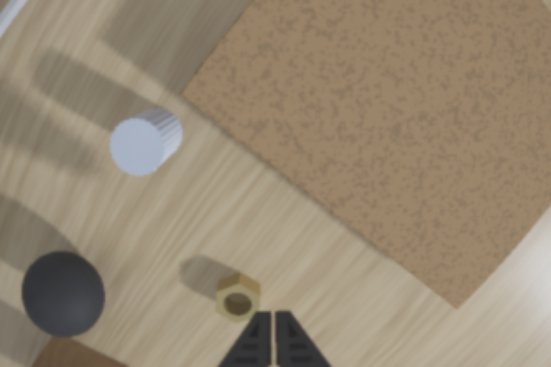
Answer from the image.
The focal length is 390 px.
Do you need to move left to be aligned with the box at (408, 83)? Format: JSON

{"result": false}

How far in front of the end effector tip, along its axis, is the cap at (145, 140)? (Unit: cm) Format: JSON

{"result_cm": 1.9}

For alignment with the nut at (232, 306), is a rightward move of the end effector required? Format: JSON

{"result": false}

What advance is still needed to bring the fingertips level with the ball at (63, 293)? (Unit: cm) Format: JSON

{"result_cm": 1.3}

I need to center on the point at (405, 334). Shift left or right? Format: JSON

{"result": "right"}

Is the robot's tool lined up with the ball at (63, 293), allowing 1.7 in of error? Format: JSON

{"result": false}

